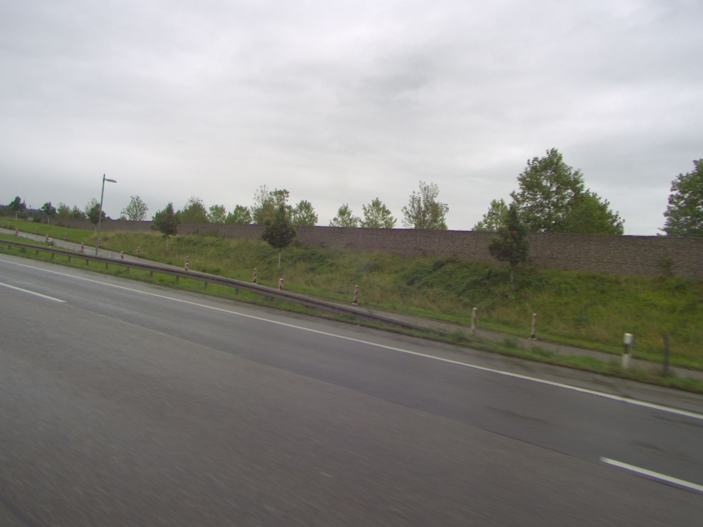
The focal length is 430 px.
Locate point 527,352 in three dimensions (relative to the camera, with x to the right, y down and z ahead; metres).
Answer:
(4.64, 2.27, 11.28)

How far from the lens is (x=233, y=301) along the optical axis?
16446 millimetres

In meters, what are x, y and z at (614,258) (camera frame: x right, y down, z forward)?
(14.67, -0.28, 23.79)

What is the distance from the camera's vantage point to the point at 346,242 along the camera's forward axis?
124ft

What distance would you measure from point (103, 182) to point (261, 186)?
18.7m

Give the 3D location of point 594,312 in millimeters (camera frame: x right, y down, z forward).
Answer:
(12305, 2398, 21571)

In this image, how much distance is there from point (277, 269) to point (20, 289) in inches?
1006

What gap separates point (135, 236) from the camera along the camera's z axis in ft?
202

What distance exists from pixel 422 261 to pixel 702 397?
74.1 feet

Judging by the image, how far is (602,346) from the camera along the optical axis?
56.1 ft

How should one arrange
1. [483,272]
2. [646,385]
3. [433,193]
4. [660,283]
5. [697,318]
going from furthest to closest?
[433,193]
[483,272]
[660,283]
[697,318]
[646,385]

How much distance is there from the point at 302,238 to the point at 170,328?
33.6 meters

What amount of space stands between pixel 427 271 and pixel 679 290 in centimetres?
1391

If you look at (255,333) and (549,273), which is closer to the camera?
(255,333)

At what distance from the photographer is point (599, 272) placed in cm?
2407

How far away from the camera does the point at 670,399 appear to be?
808 cm

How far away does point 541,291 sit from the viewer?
24230 mm

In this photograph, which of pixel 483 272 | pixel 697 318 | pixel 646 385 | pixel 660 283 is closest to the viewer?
pixel 646 385

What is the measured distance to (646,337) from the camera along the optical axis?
1888 cm

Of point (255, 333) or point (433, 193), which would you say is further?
point (433, 193)

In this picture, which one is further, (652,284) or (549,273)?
(549,273)

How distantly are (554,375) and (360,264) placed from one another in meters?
25.3

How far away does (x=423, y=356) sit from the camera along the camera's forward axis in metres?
9.20
